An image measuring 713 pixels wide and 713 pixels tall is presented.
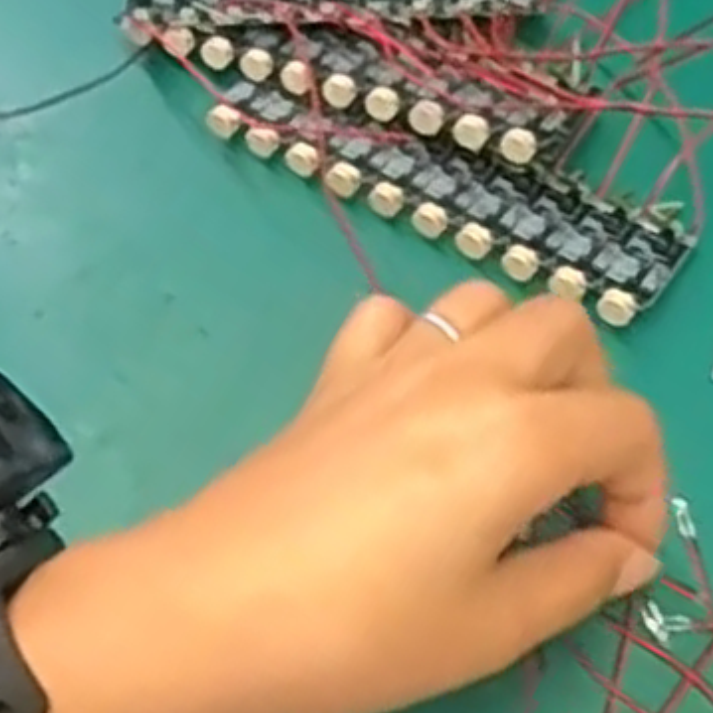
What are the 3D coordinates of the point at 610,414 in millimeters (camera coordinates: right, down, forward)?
(58, 13, 305)

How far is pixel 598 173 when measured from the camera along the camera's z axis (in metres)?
0.416

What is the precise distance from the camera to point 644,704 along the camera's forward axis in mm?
333

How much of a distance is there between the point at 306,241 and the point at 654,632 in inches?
6.13

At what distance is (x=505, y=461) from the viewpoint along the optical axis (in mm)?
284

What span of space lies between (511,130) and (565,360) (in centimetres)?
11.2

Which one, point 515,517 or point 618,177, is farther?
point 618,177

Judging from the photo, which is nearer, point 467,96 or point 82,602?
point 82,602

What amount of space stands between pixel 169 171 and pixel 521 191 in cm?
11.4

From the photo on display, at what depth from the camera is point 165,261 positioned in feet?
1.364

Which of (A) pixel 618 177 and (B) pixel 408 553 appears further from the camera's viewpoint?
(A) pixel 618 177

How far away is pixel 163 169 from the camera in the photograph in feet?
1.422

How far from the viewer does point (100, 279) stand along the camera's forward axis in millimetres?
413

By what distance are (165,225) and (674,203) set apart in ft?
0.519

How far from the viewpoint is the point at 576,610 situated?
314 millimetres

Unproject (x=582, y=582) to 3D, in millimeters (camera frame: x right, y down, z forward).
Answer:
(53, 53, 316)

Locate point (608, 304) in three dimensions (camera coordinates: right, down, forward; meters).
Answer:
(0.073, -0.015, 0.384)

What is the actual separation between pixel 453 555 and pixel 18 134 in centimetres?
24.3

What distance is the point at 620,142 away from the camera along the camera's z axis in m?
0.419

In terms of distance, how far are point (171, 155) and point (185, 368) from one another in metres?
0.081

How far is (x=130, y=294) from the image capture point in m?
0.410
